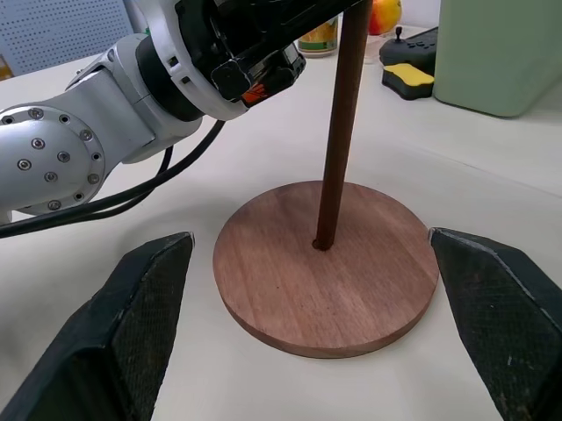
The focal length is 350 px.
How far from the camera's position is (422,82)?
377 mm

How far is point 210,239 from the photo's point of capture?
0.243 m

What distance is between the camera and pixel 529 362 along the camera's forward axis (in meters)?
0.062

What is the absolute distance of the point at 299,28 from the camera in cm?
13.2

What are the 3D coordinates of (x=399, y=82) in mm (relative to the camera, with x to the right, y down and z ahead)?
(138, -148, 396)

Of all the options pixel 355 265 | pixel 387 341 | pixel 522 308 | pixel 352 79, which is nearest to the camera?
pixel 522 308

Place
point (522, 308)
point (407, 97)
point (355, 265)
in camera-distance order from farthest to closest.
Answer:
point (407, 97) → point (355, 265) → point (522, 308)

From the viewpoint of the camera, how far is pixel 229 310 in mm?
194

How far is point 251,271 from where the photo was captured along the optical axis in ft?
0.679

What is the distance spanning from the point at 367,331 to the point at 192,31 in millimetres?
159

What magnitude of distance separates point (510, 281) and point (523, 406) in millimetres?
23

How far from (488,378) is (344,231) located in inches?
5.95

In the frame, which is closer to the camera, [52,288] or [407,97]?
[52,288]

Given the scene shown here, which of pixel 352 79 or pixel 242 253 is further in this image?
pixel 242 253

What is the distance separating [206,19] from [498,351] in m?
0.146

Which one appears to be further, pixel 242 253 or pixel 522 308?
pixel 242 253

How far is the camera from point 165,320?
3.13 inches

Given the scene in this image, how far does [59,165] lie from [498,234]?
10.21 inches

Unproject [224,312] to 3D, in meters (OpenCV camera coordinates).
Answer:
(-0.031, 0.058, 0.198)

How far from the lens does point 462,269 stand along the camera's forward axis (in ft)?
0.279

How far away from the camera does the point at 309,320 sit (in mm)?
179

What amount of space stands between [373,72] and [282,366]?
0.411 meters

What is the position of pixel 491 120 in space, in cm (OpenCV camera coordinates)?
(21.2, -9.1, 34.2)
